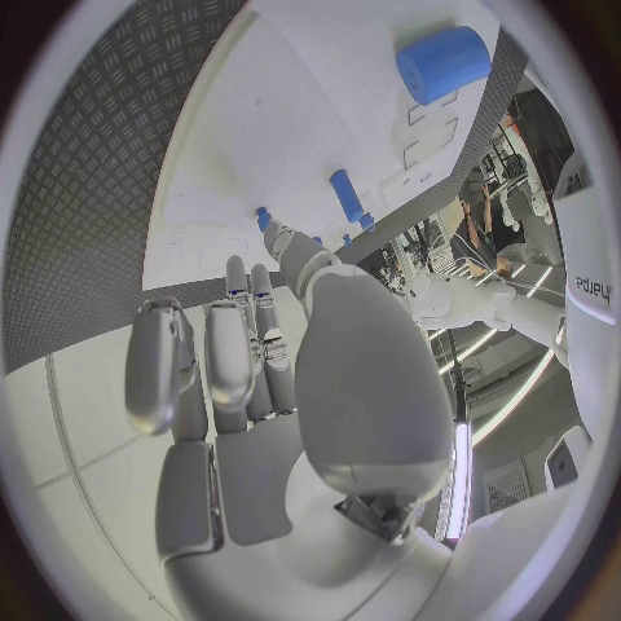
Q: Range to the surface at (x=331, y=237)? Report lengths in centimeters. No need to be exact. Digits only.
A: 31
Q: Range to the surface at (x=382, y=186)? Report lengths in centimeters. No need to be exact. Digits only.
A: 21
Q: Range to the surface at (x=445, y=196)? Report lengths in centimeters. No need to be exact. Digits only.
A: 37
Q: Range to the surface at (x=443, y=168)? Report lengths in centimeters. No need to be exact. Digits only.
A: 21
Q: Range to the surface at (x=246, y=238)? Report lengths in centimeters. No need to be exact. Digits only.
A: 19
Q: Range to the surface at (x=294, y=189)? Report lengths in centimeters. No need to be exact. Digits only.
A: 15
